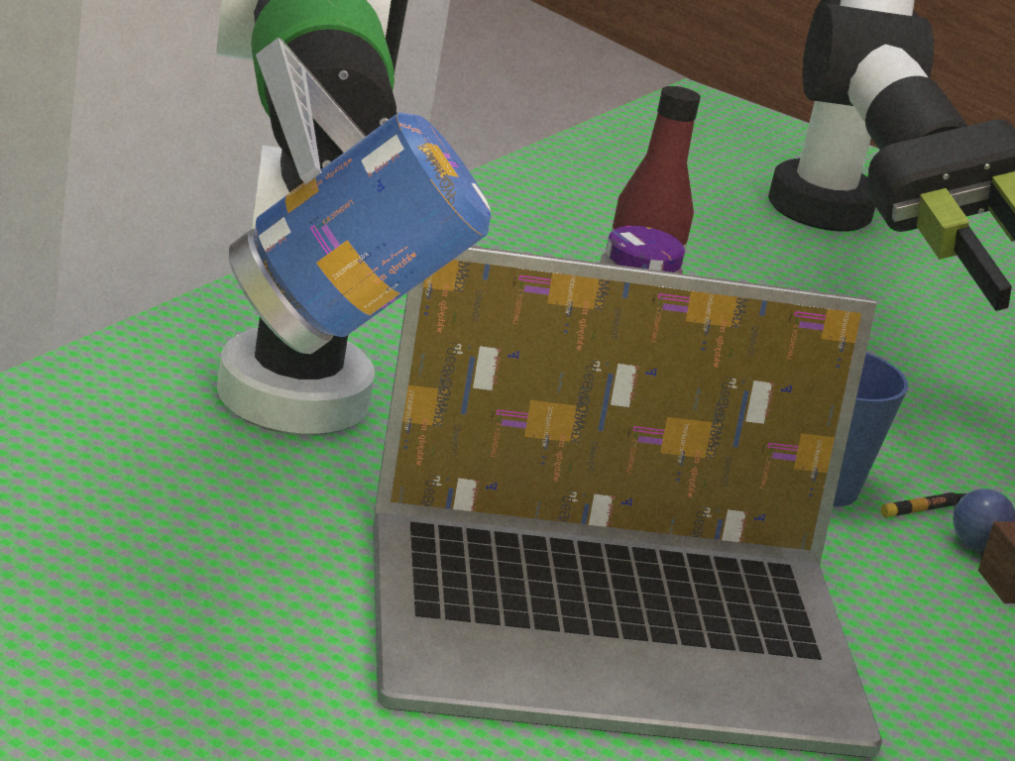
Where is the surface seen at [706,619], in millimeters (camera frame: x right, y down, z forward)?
(129, 155, 1407)

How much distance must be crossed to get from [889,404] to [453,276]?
0.351 m

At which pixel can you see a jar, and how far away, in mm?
[360, 234], 970 mm

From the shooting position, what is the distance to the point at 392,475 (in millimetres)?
1449

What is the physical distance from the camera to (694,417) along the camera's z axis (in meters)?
1.457

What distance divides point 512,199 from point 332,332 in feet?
3.390

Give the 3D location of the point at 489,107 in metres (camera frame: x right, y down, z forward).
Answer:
(-0.037, -0.557, 4.429)

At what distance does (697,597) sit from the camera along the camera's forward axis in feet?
4.694

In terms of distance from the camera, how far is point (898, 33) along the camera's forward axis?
5.757 feet

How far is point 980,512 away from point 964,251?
199 millimetres

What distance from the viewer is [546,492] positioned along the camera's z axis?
4.799 feet

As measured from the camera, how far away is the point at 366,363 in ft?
5.233

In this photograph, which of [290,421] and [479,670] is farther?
[290,421]

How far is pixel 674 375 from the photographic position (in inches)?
56.93

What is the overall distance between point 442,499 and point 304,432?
14.4cm

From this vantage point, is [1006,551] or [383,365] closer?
[1006,551]

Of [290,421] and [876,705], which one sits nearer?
[876,705]

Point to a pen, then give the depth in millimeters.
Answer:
(921, 504), 1609 millimeters

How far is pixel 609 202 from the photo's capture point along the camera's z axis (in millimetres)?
2050
